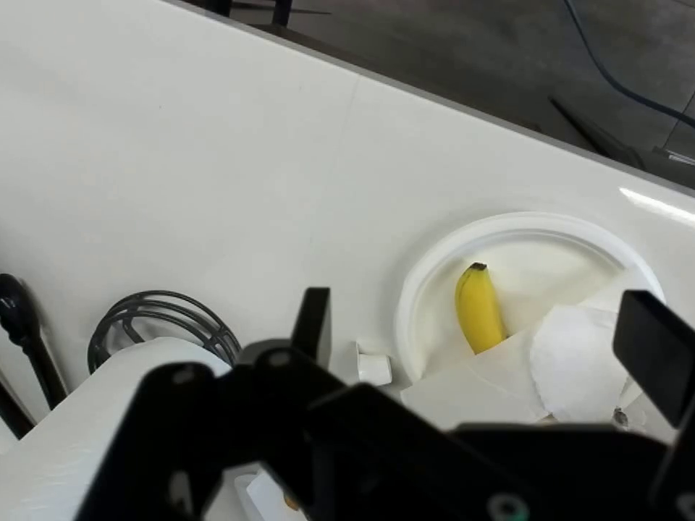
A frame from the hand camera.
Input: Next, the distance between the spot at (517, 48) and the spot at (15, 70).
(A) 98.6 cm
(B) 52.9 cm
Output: A
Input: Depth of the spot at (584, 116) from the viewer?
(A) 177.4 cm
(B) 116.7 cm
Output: B
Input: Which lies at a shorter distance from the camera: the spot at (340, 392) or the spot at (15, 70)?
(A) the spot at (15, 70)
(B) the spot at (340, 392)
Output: B
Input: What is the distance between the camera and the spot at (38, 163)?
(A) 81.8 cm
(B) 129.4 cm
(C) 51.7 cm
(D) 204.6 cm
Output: C
